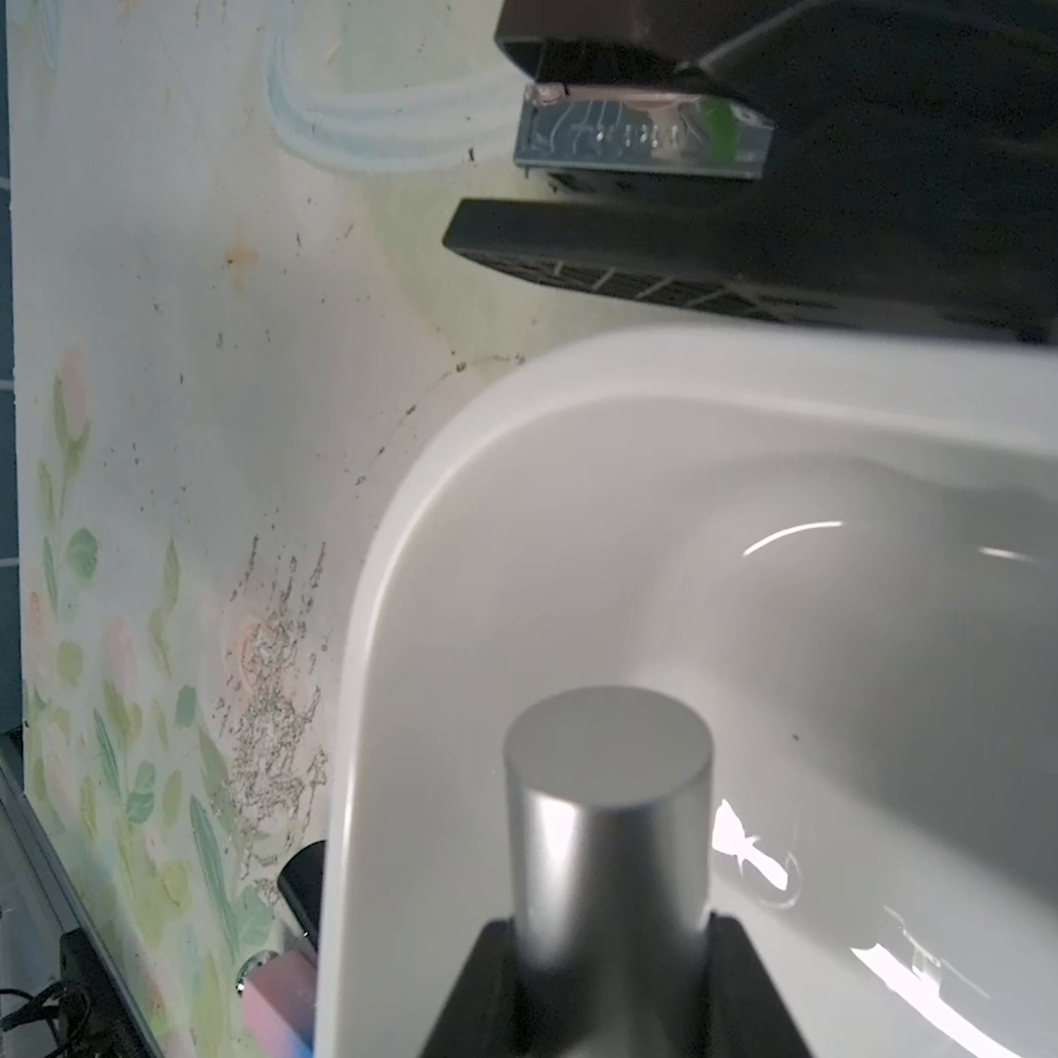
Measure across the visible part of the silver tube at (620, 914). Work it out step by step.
Physical span ≈ 2.0 cm
Edge pixels: (515, 914), (706, 914)
Span in pixels = 706 − 515 = 191 px
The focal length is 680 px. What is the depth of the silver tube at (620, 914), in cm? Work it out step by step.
Distance from the camera = focal length × physical span ÷ span in pixels = 680 × 2.0 ÷ 191 = 7.1 cm
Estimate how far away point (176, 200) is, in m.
0.268
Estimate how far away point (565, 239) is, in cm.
11.1
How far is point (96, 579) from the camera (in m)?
0.361
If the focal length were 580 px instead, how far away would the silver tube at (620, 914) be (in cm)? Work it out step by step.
Distance from the camera = focal length × physical span ÷ span in pixels = 580 × 2.0 ÷ 191 = 6.1 cm
